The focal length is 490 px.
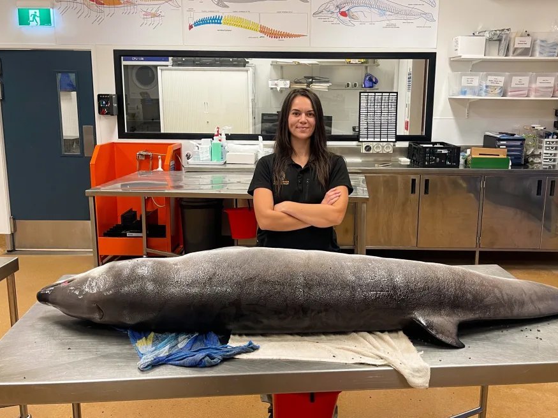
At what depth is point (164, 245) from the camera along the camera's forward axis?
15.1 ft

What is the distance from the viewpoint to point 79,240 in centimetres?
518

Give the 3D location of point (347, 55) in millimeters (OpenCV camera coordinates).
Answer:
(677, -1525, 4831)

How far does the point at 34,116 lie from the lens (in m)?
4.97

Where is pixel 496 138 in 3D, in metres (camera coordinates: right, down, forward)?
(2.04, -0.66, 4.56)

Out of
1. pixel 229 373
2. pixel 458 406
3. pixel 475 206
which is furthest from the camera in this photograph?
pixel 475 206

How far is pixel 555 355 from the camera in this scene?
4.63 feet

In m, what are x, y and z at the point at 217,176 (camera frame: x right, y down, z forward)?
(-0.54, -0.29, 4.32)

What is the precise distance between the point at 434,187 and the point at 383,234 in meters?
0.63

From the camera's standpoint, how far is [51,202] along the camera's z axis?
16.8 ft

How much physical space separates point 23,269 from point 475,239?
420 cm

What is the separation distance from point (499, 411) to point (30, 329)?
87.0 inches

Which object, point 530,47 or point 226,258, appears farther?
point 530,47

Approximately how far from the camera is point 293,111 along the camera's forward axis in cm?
217

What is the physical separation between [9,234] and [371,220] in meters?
3.70

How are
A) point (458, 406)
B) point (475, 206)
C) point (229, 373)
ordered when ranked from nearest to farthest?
1. point (229, 373)
2. point (458, 406)
3. point (475, 206)

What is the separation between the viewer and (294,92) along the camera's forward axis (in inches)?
85.9

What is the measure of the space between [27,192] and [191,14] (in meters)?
2.48

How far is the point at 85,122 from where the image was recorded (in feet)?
16.4

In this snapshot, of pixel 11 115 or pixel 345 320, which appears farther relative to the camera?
pixel 11 115

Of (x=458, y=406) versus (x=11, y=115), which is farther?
(x=11, y=115)

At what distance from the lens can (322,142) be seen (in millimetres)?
2262

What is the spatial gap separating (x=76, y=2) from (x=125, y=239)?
92.9 inches
